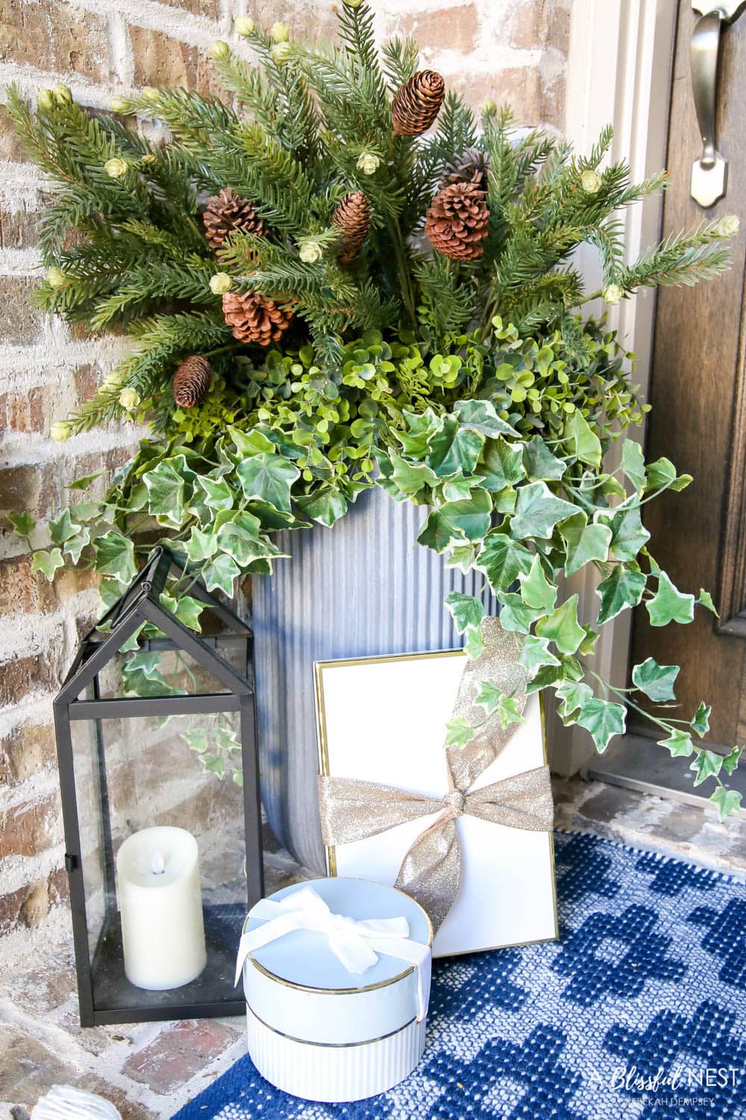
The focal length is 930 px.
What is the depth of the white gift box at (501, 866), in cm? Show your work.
Edges: (435, 653), (435, 957)
True span ≈ 29.7 cm
Apparent span = 957 - 653 = 304 px
Distance = focal length × true span / apparent span = 930 × 29.7 / 304 = 90.9 cm
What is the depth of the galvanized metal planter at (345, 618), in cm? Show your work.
Edges: (478, 573), (293, 857)
True span ≈ 34.2 cm
Apparent span = √((478 - 293)² + (857 - 573)²) = 339 px
Distance = focal length × true span / apparent span = 930 × 34.2 / 339 = 93.8 cm
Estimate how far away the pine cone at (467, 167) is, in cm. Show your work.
Edges: (442, 177), (487, 177)
True span ≈ 4.1 cm
Apparent span = 487 - 442 = 45 px
Distance = focal length × true span / apparent span = 930 × 4.1 / 45 = 84.7 cm
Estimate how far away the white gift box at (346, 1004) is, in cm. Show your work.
Edges: (333, 877), (333, 1103)
True span ≈ 18.4 cm
Apparent span = 1103 - 877 = 226 px
Distance = focal length × true span / apparent span = 930 × 18.4 / 226 = 75.7 cm
